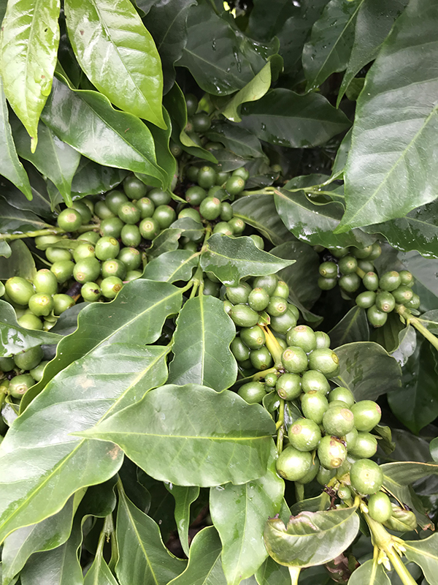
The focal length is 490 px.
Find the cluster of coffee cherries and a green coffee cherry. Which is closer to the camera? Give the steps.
Cluster of coffee cherries: at (368, 282), depth ≈ 29.7 cm
Green coffee cherry: at (304, 434), depth ≈ 20.1 cm
Compare the depths: 20.1 < 29.7
Answer: green coffee cherry
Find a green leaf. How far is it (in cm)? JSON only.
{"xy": [191, 436], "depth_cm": 19.5}
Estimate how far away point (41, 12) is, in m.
0.217
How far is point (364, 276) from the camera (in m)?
0.302
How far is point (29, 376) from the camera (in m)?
0.253
